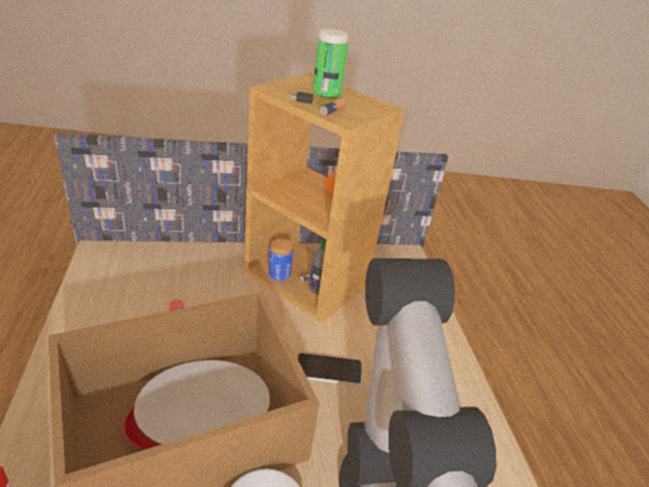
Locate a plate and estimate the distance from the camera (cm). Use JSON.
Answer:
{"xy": [198, 399], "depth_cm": 100.0}

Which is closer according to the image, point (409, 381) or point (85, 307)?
point (409, 381)

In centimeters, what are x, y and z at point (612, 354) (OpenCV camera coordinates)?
(127.7, 49.0, 220.4)

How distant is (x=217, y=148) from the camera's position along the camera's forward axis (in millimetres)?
1315

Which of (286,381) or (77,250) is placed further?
(77,250)

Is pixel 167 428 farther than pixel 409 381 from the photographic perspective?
Yes

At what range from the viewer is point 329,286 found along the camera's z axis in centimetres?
120.9

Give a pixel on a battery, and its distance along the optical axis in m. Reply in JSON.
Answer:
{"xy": [332, 106], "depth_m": 1.015}

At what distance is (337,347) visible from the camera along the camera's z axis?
120.3cm

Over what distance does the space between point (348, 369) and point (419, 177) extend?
0.61 meters

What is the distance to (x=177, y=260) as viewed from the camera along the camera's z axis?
1.40 m

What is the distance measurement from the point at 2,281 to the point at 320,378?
1.69 metres

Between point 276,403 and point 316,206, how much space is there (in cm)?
45.4

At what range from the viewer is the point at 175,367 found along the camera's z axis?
1.06 m

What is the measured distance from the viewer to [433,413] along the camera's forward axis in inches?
25.20

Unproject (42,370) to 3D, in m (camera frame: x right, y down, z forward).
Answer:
(-0.581, 0.261, 1.061)

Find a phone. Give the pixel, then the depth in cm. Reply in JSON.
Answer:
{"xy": [331, 368], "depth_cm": 113.8}

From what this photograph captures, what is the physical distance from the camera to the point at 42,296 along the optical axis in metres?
2.11

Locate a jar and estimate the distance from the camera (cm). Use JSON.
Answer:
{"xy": [280, 259], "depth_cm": 130.4}

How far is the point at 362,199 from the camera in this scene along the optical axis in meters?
1.14

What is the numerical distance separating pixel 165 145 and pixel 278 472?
0.83 meters
